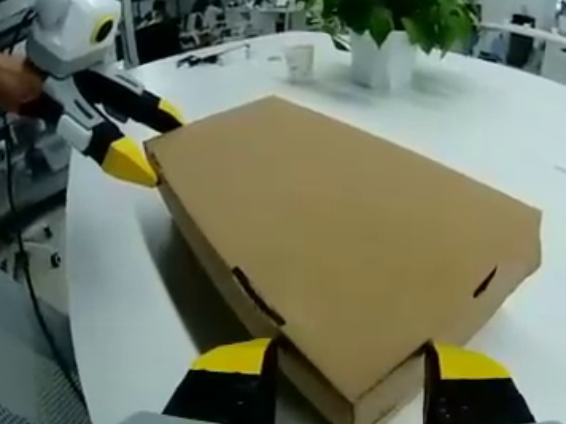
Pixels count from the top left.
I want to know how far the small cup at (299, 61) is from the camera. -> 70.5 cm.
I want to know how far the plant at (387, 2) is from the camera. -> 49.3 cm.
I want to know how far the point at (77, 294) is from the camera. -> 27.5 cm.
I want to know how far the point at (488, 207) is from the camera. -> 15.0 cm.
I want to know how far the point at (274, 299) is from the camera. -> 12.8 cm.
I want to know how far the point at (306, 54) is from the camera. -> 70.2 cm.
